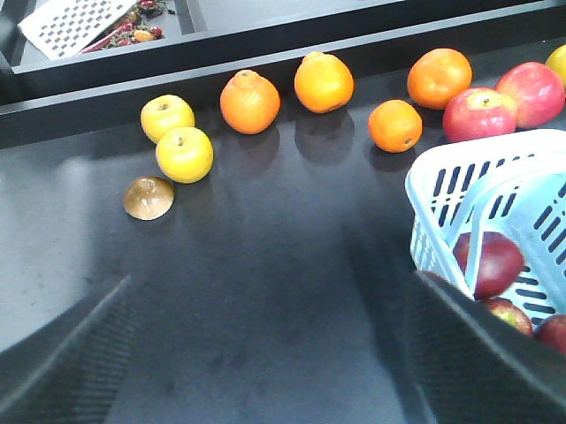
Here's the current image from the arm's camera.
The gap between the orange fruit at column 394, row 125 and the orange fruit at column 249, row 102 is 140 millimetres.
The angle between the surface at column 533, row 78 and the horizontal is 20 degrees.
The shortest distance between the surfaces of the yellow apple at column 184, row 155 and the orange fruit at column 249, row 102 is 57 millimetres.
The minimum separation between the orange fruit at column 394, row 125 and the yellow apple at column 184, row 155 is 231 millimetres.
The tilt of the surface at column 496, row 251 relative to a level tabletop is 8 degrees.
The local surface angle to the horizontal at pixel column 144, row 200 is 27 degrees.
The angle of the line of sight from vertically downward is 36 degrees.
